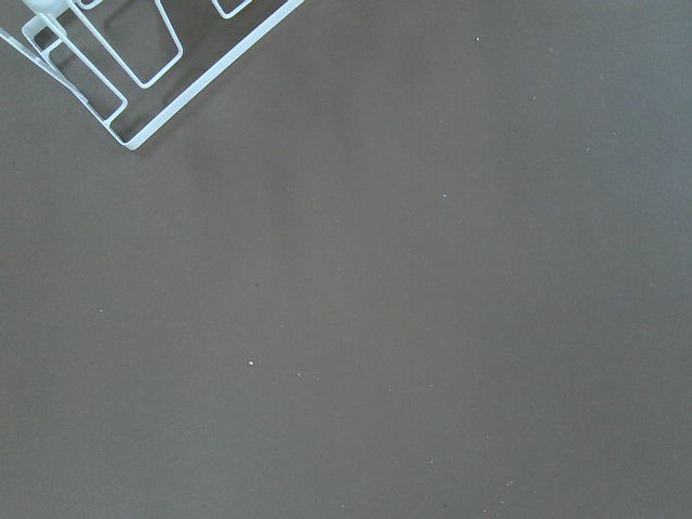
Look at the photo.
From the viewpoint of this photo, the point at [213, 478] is 384 millimeters away.
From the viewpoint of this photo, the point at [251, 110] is 406 millimeters away.
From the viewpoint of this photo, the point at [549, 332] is 393 millimeters away.
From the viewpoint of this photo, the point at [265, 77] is 408 millimeters away.
